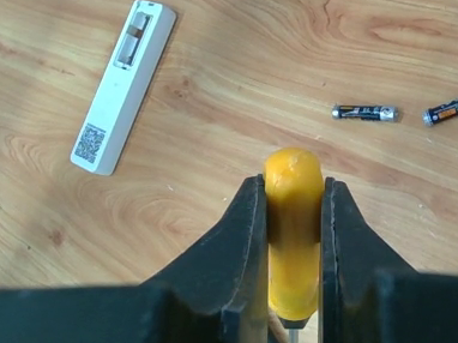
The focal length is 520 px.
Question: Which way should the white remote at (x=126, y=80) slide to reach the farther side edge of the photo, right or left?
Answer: right

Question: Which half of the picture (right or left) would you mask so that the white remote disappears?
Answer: left

